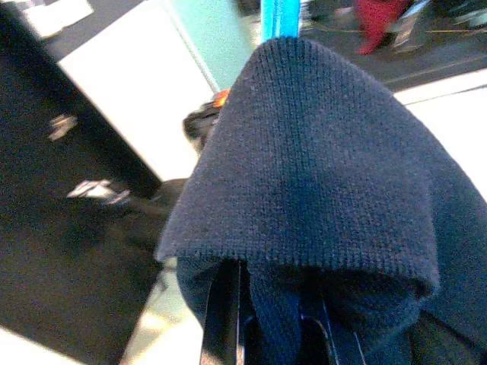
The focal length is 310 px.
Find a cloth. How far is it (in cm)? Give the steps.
Position in the image: (318, 174)
Opposite edges: (206, 145), (432, 295)
Size in the image = sqrt((432 - 206)^2 + (295 - 145)^2) = 271 px
Actual size: about 6.0 cm
Distance = focal length * actual size / size in the image = 310 * 6.0 / 271 = 6.9 cm
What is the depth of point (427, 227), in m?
0.065
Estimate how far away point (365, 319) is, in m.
0.068
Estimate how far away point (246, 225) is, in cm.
6.2
